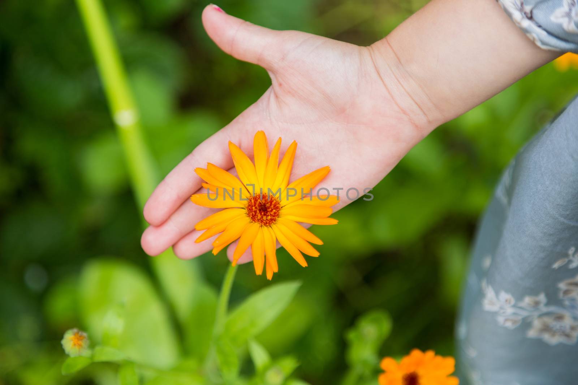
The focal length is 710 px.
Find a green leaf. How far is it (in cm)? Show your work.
Position in the image: (138, 311)
Edges: (88, 263), (173, 364)
Span in the image = √((173 − 88)² + (364 − 263)²) = 132 px
True span ≈ 6.9 cm
Depth = focal length × true span ÷ span in the image = 710 × 6.9 ÷ 132 = 37.1 cm
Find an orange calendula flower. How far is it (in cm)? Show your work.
Position in the image: (263, 205)
Edges: (195, 171), (336, 222)
Span in the image = √((336 − 195)² + (222 − 171)²) = 150 px
True span ≈ 6.0 cm
Depth = focal length × true span ÷ span in the image = 710 × 6.0 ÷ 150 = 28.4 cm
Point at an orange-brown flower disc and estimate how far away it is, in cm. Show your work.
Position in the image: (263, 209)
Edges: (246, 207), (280, 210)
Span in the image = √((280 − 246)² + (210 − 207)²) = 34 px
True span ≈ 1.4 cm
Depth = focal length × true span ÷ span in the image = 710 × 1.4 ÷ 34 = 29.2 cm
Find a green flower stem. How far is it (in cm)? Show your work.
Position in the image: (219, 321)
Edges: (208, 377), (231, 265)
Span in the image = √((231 − 208)² + (377 − 265)²) = 114 px
True span ≈ 4.7 cm
Depth = focal length × true span ÷ span in the image = 710 × 4.7 ÷ 114 = 29.3 cm
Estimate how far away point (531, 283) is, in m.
0.278
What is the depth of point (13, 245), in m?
0.443
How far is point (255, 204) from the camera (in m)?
0.290
